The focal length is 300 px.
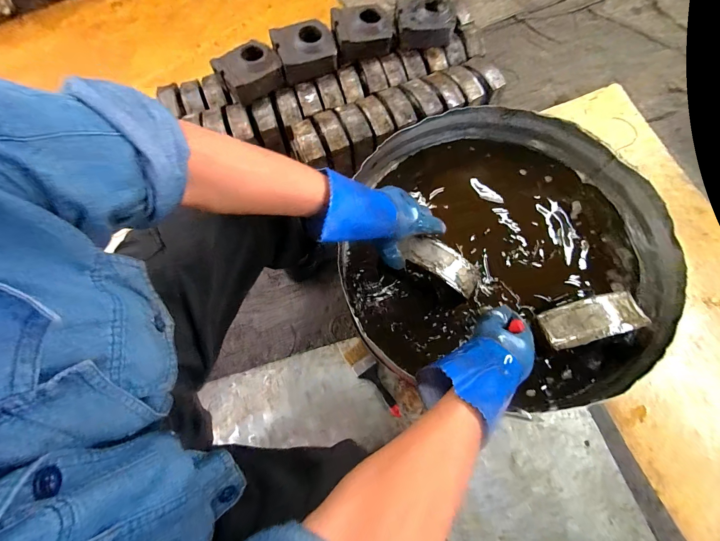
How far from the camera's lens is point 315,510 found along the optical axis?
0.822ft

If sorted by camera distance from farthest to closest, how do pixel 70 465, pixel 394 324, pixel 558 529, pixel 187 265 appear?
pixel 558 529 > pixel 394 324 > pixel 187 265 > pixel 70 465

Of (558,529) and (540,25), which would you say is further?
(540,25)

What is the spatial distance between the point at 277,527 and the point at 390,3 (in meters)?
1.887

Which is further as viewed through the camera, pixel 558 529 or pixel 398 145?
pixel 558 529

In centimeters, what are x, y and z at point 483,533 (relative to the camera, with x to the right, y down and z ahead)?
(30.4, 64.9, 74.8)

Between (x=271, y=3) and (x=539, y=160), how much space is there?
1.636 m

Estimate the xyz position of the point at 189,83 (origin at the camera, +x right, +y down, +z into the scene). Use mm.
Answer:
(-618, -677, 1102)

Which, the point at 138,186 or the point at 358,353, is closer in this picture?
the point at 138,186

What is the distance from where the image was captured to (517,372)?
1.225ft

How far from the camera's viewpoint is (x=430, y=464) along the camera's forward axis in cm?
26.5

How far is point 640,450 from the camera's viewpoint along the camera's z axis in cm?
78.4

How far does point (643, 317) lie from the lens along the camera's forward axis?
0.483 m

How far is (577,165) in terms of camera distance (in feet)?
2.137

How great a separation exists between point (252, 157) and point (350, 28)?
93.1 cm

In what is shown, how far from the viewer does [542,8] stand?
1.424 m

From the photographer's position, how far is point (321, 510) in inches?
9.77

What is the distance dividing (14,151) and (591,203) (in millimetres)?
840

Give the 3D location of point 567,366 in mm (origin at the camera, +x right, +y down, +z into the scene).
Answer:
(365, 169, 535)

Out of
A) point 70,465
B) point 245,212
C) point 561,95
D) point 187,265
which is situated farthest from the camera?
point 561,95

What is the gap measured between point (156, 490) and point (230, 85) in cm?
107.8

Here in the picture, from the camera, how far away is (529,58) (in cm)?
129.5

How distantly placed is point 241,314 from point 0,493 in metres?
0.789
